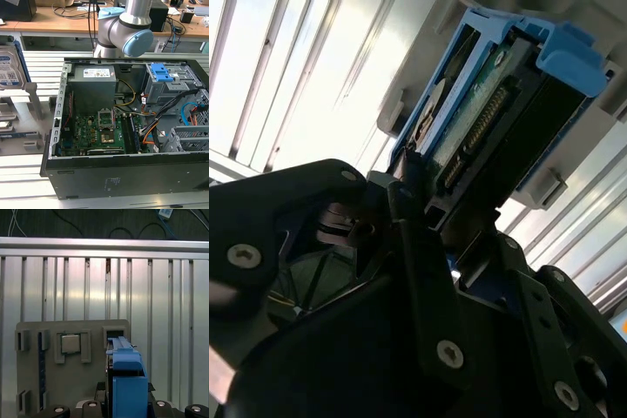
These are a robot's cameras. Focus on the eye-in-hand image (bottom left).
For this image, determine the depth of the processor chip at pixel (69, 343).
347 mm.

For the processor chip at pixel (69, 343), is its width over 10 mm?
Yes.

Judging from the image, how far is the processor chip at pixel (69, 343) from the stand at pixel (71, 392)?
91 mm.

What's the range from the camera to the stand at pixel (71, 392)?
355 mm.

